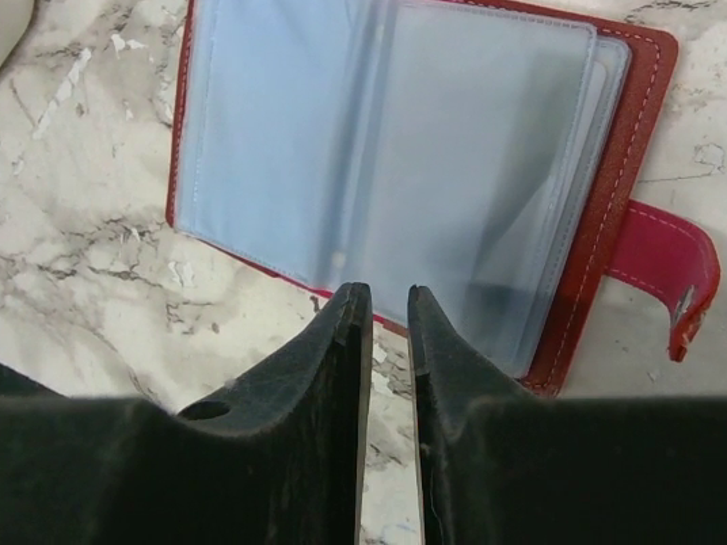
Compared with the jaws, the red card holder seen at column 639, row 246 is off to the right.
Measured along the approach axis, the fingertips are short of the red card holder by 1.0 cm.
